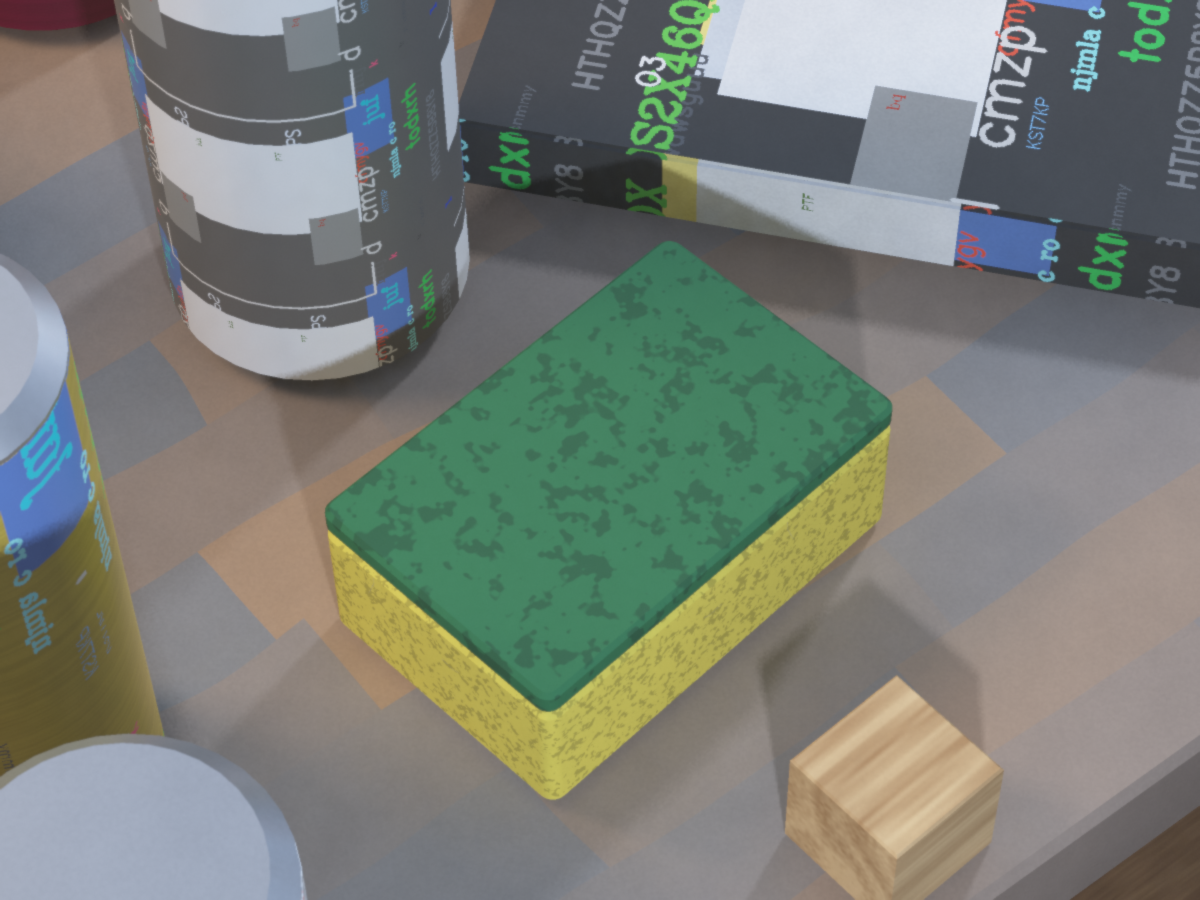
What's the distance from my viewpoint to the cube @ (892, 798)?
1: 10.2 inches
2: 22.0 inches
2
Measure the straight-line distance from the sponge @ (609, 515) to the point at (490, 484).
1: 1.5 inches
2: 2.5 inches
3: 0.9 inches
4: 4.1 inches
3
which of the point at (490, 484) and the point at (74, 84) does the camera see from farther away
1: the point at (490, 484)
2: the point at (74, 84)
2
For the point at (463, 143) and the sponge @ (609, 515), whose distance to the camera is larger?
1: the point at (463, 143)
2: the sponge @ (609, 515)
1
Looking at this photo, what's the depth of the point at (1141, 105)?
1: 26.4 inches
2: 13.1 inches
1
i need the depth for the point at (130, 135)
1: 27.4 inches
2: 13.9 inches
1
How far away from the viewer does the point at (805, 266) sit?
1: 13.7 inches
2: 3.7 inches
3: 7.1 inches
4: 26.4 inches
4
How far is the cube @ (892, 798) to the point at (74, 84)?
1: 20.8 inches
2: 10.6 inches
2
